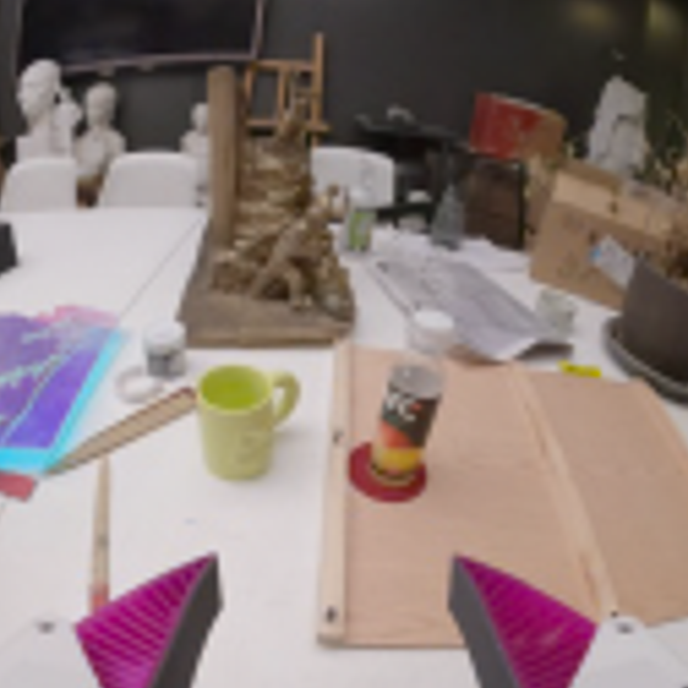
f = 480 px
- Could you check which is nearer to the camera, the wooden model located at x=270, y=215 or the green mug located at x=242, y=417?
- The green mug
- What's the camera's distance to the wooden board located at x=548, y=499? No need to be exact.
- Approx. 499mm
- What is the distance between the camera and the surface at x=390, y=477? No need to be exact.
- Approx. 492mm
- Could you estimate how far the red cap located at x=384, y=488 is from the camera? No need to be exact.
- Approx. 486mm
